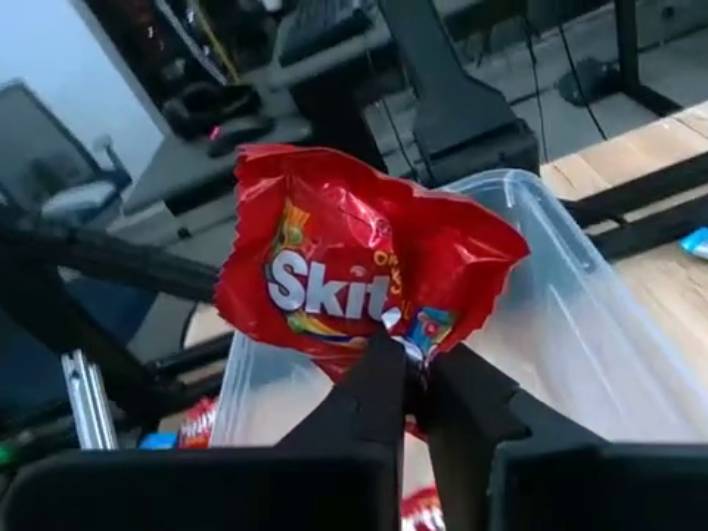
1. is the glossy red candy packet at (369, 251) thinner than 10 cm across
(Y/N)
Y
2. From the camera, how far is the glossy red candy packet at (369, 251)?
10.6 cm
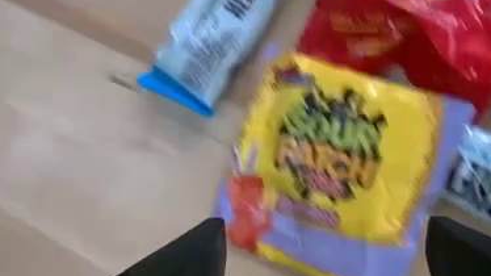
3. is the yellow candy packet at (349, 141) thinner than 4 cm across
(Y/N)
N
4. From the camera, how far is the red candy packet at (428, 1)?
14.2 cm
